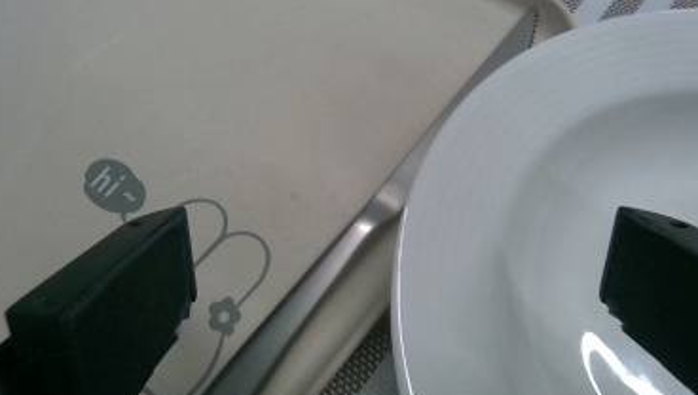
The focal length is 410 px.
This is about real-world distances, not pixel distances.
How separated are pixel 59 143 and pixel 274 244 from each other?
0.352ft

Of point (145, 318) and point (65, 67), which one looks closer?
point (145, 318)

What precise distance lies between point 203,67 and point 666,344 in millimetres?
190

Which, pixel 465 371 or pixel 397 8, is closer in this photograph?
pixel 465 371

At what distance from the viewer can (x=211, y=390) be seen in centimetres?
13.0

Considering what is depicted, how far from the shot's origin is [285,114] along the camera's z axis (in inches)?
6.85

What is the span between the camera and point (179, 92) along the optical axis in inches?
7.22

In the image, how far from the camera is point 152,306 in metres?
0.074

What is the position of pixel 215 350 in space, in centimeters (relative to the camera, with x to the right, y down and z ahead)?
(-4.3, 5.0, 13.5)

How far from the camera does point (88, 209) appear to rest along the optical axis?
0.530ft

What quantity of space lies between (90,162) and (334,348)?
12.6 cm

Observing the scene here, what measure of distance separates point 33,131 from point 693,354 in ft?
0.762

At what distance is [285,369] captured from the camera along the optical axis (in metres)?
0.131

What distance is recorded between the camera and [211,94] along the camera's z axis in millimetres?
182

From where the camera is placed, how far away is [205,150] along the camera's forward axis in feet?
0.555

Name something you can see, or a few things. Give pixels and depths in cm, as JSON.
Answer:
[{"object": "knife", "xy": [374, 221], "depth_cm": 15.0}]

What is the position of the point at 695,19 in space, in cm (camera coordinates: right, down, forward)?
(12.0, -6.2, 13.9)

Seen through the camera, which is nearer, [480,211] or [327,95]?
[480,211]
